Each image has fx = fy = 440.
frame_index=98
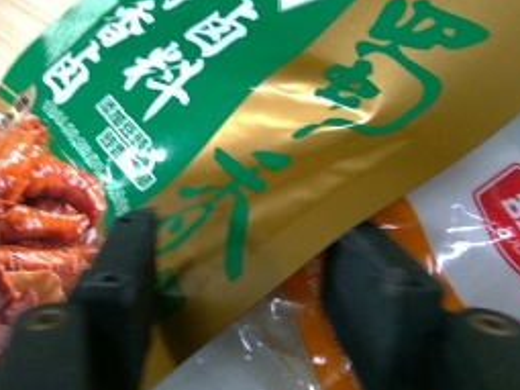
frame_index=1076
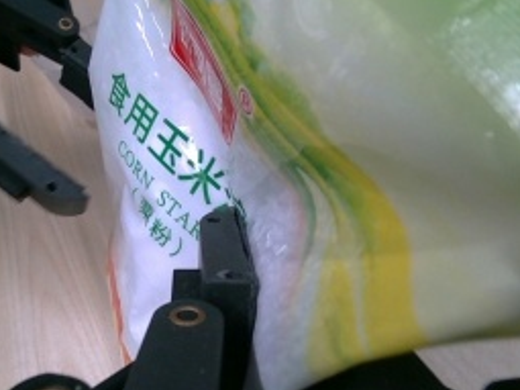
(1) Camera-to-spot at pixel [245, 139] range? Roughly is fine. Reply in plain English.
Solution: The range from the camera to the spot at pixel [245, 139] is 97 mm.
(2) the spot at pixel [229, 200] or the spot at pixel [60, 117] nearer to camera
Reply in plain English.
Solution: In this photo, of the spot at pixel [229, 200] and the spot at pixel [60, 117], the one closer to the camera is the spot at pixel [229, 200].
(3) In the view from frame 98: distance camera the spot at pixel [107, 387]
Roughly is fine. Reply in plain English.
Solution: From the lens, the spot at pixel [107, 387] is about 73 mm away.
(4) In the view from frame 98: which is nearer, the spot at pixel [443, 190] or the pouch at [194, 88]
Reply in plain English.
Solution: In the depth comparison of the spot at pixel [443, 190] and the pouch at [194, 88], the closer one is the spot at pixel [443, 190].
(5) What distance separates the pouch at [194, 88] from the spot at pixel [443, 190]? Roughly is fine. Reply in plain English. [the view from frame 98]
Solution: Between the pouch at [194, 88] and the spot at pixel [443, 190], the distance is 74 mm.
